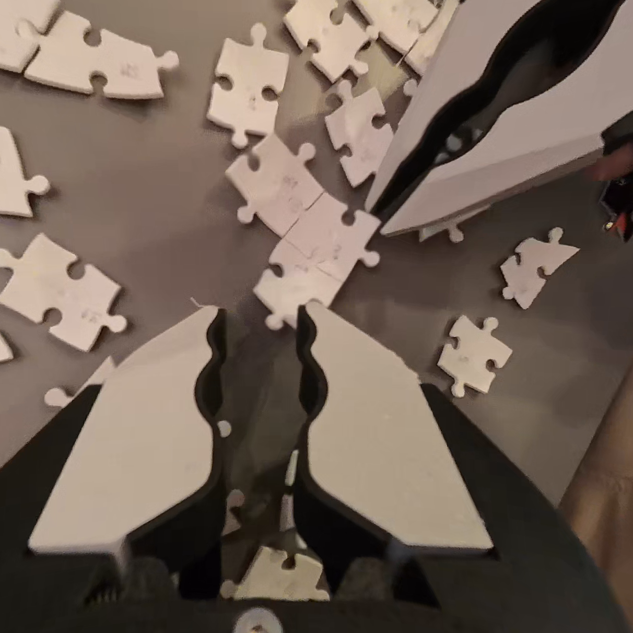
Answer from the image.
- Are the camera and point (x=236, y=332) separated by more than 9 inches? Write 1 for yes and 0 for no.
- 0
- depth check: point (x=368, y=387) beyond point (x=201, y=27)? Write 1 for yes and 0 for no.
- 0
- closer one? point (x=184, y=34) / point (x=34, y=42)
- Point (x=34, y=42).
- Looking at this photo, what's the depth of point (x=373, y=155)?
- 7 inches.
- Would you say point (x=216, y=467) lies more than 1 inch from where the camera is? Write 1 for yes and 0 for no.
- 1
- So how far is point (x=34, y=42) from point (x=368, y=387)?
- 6 inches.
